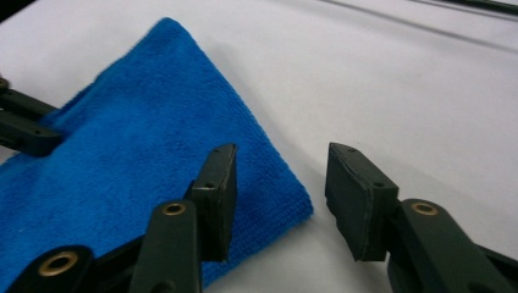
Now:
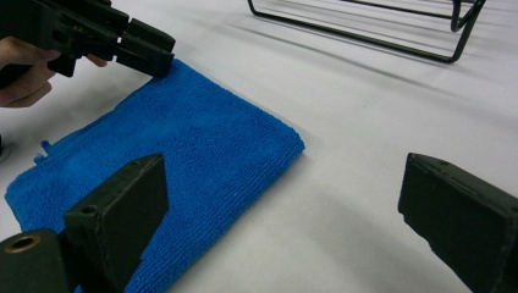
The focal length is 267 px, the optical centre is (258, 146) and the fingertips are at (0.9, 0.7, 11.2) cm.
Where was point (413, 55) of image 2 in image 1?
[482, 9]
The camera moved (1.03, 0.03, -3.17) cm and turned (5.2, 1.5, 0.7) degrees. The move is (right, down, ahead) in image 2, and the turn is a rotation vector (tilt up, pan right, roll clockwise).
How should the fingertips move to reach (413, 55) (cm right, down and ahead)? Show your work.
In image 1: (482, 9)
Lens distortion: small
With the camera's turn undone = (482, 9) rotated by (-5.2, -1.5, -0.7) degrees = (460, 38)
Shift in x = 460 - 413 = 47 px
Pixels from centre = 460 - 258 = 202 px
Depth = (focal length × move right - pixels from centre × move ahead) / shift = (267 × 1.03 - 202 × (-3.17)) / 47 = (275.01 - (-640.34)) / 47 = 915.35 / 47 = 19.5 cm
Right of the camera ≈ 11.5 cm
Down from the camera ≈ -6.7 cm
Offset = (right, down, depth) - fingertips = (11.5, -6.7, 19.5) - (0.9, 0.7, 11.2) = (10.6, -7.4, 8.3) cm
Between the fingers? no
